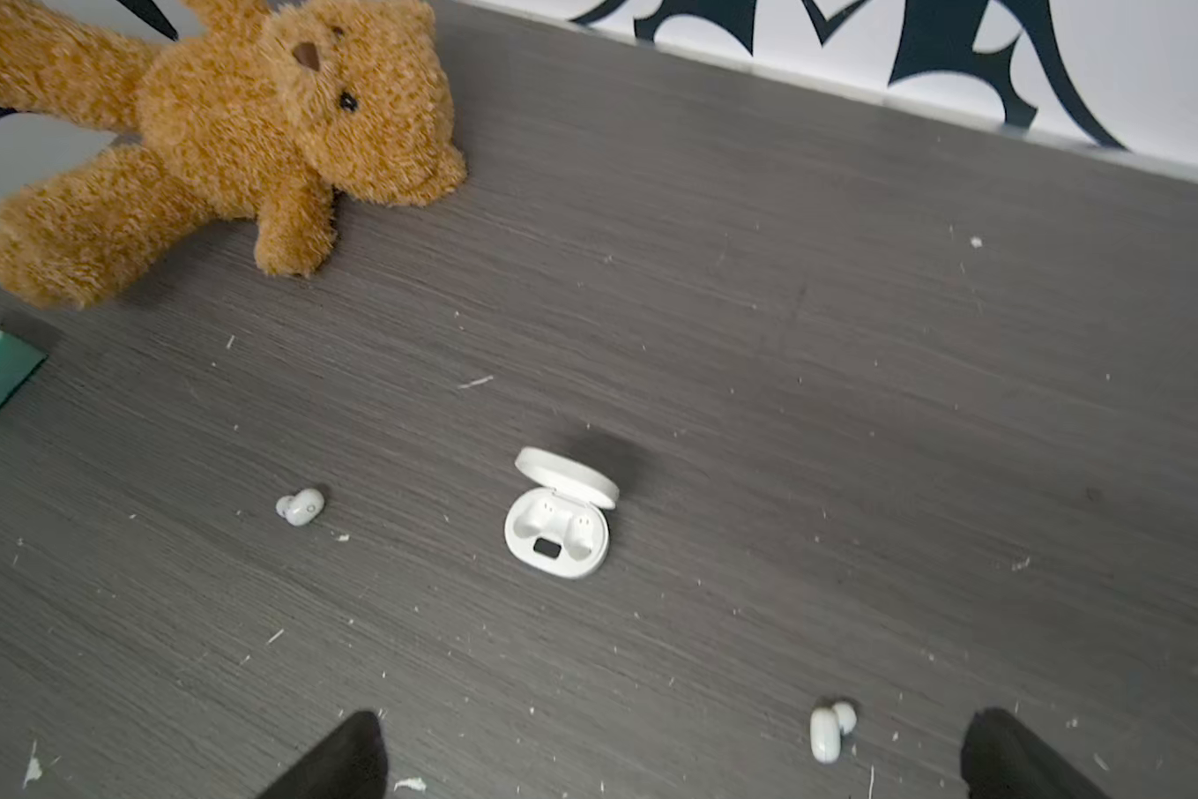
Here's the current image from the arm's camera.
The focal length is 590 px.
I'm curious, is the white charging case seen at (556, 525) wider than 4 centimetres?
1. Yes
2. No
1.
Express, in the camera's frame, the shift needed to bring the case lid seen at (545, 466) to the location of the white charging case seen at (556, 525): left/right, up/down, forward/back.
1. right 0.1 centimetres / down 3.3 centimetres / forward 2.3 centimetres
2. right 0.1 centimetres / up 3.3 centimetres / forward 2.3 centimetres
1.
